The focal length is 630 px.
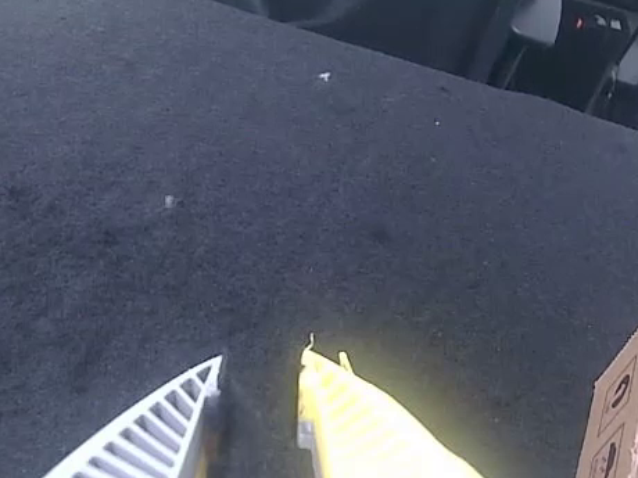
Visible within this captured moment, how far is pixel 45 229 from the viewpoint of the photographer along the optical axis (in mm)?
274

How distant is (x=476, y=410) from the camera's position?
24.3 centimetres

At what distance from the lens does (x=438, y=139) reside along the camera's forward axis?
372 millimetres

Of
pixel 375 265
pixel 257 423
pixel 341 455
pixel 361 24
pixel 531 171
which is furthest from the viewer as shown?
pixel 361 24

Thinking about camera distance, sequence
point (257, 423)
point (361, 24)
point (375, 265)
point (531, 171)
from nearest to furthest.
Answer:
point (257, 423), point (375, 265), point (531, 171), point (361, 24)

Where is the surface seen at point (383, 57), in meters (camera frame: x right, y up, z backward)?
(0.043, 0.123, -0.433)

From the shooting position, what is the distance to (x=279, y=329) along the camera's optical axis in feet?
0.840

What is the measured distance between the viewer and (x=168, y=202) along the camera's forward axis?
29.8cm

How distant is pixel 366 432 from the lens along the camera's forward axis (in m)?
0.103

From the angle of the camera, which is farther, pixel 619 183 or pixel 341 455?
pixel 619 183

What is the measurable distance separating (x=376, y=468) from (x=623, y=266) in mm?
263

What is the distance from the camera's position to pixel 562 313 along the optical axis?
287 millimetres

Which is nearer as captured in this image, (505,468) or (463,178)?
(505,468)

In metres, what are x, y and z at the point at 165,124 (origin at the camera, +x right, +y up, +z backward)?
(-0.083, 0.063, -0.342)

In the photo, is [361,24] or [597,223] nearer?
[597,223]

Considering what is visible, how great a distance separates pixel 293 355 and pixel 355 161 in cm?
13.5

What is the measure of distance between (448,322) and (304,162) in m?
0.118

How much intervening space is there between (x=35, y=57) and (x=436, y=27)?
1.205 feet

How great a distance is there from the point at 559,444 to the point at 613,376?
1.27 inches

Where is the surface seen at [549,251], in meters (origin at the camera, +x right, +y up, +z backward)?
(0.114, -0.006, -0.317)

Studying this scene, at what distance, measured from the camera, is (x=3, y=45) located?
1.224 feet

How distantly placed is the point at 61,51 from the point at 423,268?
0.252 metres

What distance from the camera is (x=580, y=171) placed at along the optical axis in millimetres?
371
